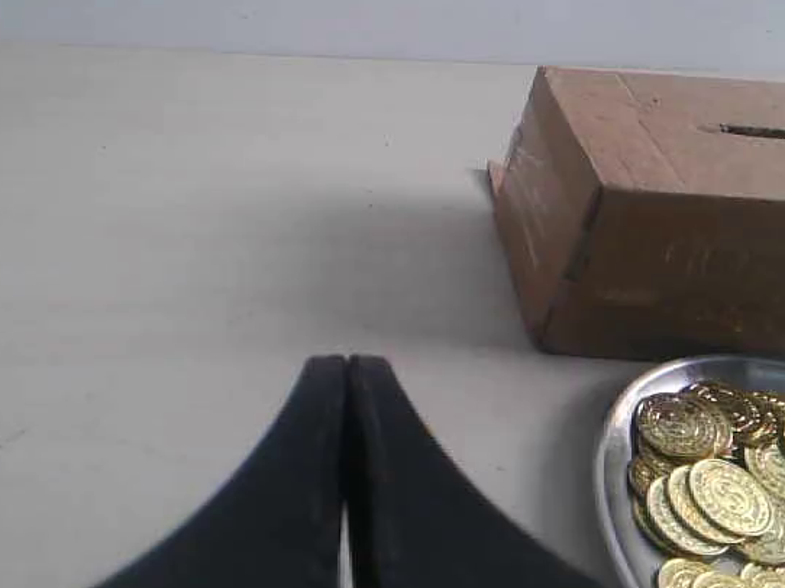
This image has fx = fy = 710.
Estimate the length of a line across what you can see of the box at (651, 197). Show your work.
Actual size ~ 16.2 cm
Edge pixels: (650, 358), (653, 74)
Apparent size = sqrt((653 - 650)**2 + (358 - 74)**2) = 284 px
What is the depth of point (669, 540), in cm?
28.7
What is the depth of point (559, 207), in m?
0.354
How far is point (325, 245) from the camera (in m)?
0.438
